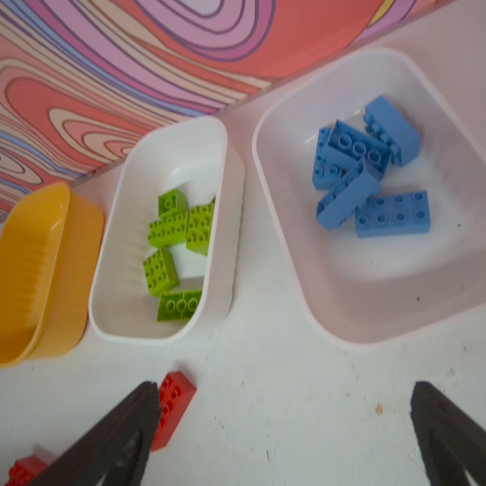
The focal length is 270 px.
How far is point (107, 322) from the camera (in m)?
0.304
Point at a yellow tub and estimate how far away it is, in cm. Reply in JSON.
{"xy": [41, 230], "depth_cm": 47.7}
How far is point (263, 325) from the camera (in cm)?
28.9
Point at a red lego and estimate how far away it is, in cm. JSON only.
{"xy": [176, 390], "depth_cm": 28.1}
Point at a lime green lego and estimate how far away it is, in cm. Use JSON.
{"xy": [201, 215], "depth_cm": 30.8}
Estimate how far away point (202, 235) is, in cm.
29.6
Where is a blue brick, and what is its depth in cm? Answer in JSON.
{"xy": [392, 215], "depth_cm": 24.8}
